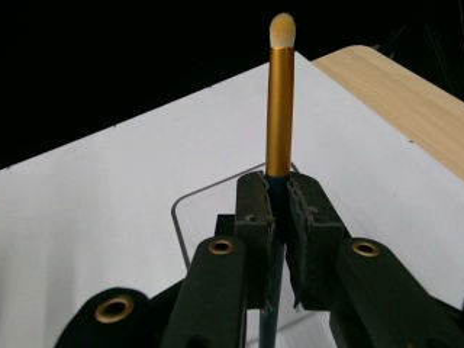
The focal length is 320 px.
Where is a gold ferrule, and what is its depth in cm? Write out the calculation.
Location: (280, 54)
Edges: (277, 176), (282, 48)
Apparent size = √((282 - 277)² + (176 - 48)²) = 128 px
Real size ≈ 3.6 cm
Distance from the camera = focal length × real size / apparent size = 320 × 3.6 / 128 = 9.0 cm
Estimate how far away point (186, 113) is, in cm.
36.7
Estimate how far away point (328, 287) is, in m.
0.07
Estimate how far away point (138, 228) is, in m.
0.27
